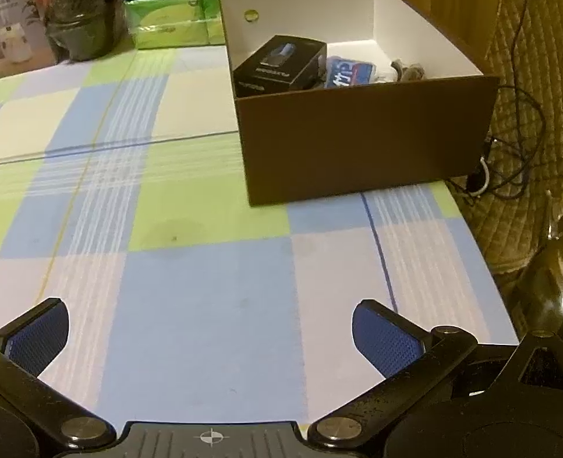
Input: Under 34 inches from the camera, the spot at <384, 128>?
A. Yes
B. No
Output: A
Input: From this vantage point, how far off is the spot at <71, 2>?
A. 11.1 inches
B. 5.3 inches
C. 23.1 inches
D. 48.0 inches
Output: C
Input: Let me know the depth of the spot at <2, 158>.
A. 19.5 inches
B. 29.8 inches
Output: A
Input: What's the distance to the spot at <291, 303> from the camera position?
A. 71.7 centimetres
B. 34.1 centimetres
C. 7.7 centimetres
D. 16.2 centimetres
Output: B
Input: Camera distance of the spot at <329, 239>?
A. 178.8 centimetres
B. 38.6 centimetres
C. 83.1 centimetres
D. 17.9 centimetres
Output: B
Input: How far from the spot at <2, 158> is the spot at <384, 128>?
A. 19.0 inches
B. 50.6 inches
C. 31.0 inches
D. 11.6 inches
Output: A
